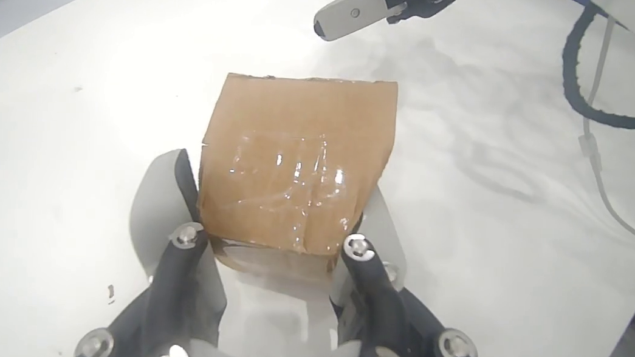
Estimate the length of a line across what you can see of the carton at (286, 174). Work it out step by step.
Physical span: about 6.9 cm
Opposite edges: (199, 169), (377, 181)
Span in pixels = sqrt((377 - 199)^2 + (181 - 169)^2) = 178 px
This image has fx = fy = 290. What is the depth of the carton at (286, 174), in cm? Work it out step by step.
Depth = focal length * physical span / span in pixels = 290 * 6.9 / 178 = 11.2 cm
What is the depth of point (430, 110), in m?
0.232
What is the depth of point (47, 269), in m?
0.193
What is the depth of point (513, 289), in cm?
16.3
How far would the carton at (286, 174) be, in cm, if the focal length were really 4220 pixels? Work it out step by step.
Depth = focal length * physical span / span in pixels = 4220 * 6.9 / 178 = 163.6 cm
